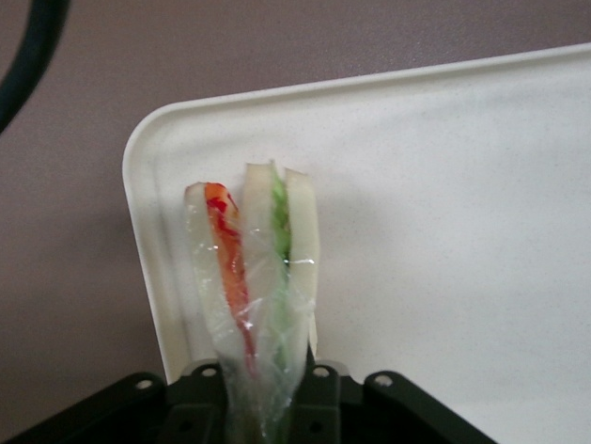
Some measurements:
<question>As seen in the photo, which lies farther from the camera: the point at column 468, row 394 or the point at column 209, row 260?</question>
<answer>The point at column 468, row 394.</answer>
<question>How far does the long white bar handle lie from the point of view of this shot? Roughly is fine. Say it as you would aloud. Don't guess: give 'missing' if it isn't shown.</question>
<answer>missing</answer>
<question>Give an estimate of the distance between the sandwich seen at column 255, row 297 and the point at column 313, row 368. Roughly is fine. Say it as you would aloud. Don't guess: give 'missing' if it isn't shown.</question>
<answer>Three centimetres.</answer>
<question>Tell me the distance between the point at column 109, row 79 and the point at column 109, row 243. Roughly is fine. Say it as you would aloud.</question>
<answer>Nine centimetres.</answer>
